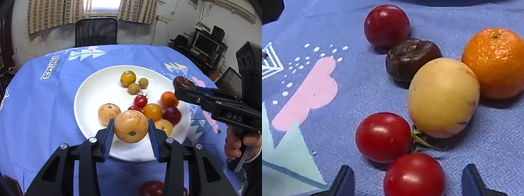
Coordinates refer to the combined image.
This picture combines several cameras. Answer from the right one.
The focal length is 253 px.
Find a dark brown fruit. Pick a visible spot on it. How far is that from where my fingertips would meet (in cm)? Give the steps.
Where the fingertips would meet: pixel (410, 176), depth: about 12.9 cm
Dark brown fruit: pixel (412, 60), depth: about 17.5 cm
Ahead = object depth - fingertip depth = 17.5 - 12.9 = 4.6 cm
Right of the fingertips: about 0.1 cm
Down from the fingertips: about -6.9 cm
Distance = sqrt(ahead^2 + right^2 + down^2) = sqrt(4.6^2 + 0.1^2 + (-6.9)^2) = 8.3 cm
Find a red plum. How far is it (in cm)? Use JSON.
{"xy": [386, 26], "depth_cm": 20.3}
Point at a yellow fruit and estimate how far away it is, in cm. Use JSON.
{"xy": [444, 97], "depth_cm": 12.9}
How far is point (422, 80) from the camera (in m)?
0.136
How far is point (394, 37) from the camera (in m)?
0.209
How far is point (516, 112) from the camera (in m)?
0.150
